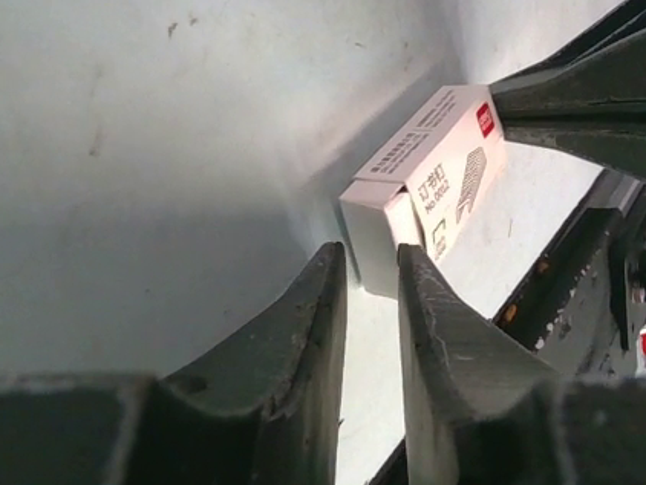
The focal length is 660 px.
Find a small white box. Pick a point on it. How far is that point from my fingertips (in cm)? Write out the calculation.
Where the fingertips would meet: pixel (369, 258), depth ≈ 14.9 cm
Small white box: pixel (412, 199), depth ≈ 15.5 cm
Forward = object depth − fingertip depth = 15.5 − 14.9 = 0.6 cm
Right of the fingertips ≈ 1.0 cm
Down from the fingertips ≈ -1.3 cm
Distance = √(forward² + right² + down²) = √(0.6² + 1.0² + (-1.3)²) = 1.7 cm
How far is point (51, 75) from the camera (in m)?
0.098
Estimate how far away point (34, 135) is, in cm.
9.7
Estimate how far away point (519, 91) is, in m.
0.185
